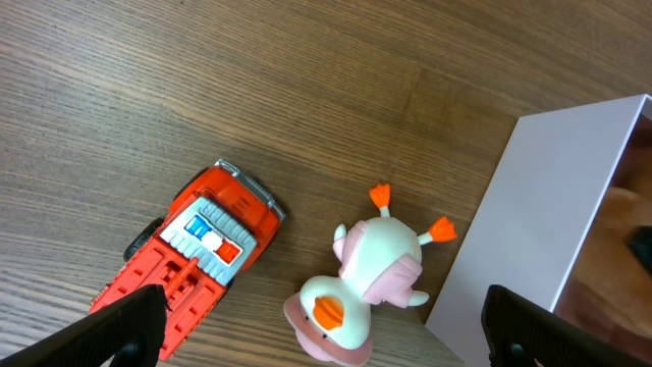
right or left: which way should the pink-and-white duck toy be moved, in this photo, to come into line with the gripper?
Answer:
left
Which direction, right or left, would a robot push the red toy truck to get it to the pink-and-white duck toy?
Answer:
right
